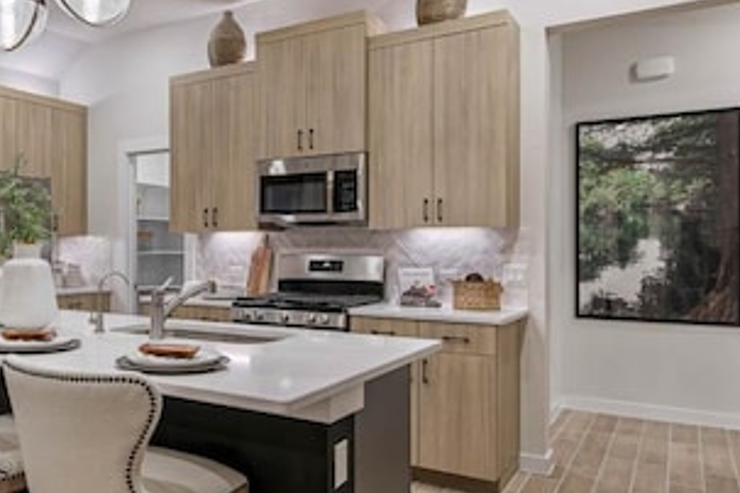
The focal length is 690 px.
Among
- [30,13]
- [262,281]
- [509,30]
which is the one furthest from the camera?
[262,281]

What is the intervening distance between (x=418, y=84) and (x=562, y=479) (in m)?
2.40

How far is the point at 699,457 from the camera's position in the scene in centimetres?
476

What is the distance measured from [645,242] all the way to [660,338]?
70 centimetres

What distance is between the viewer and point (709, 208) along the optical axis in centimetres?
555

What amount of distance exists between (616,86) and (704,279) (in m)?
1.54

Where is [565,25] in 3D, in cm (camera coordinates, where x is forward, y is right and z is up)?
(427, 104, 125)

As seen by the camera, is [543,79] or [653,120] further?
[653,120]

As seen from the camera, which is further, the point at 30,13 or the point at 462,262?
the point at 462,262

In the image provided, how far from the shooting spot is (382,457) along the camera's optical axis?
2.33 metres

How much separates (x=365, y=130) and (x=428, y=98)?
1.37ft

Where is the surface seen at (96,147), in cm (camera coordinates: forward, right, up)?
(575, -243, 89)

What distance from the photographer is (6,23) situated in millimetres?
2479

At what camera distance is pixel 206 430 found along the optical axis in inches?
81.3

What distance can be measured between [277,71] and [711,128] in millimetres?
3102

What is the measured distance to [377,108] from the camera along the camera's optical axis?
14.4ft

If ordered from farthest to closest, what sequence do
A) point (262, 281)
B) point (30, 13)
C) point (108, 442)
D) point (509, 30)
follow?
point (262, 281) > point (509, 30) > point (30, 13) > point (108, 442)

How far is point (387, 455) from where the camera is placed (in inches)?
93.7

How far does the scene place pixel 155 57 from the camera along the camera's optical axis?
556 centimetres

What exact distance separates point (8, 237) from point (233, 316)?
215cm

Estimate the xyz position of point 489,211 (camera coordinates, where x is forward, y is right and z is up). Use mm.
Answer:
(4130, 622, 198)

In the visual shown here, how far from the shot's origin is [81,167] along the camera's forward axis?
5.72 meters

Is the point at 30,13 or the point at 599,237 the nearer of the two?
the point at 30,13
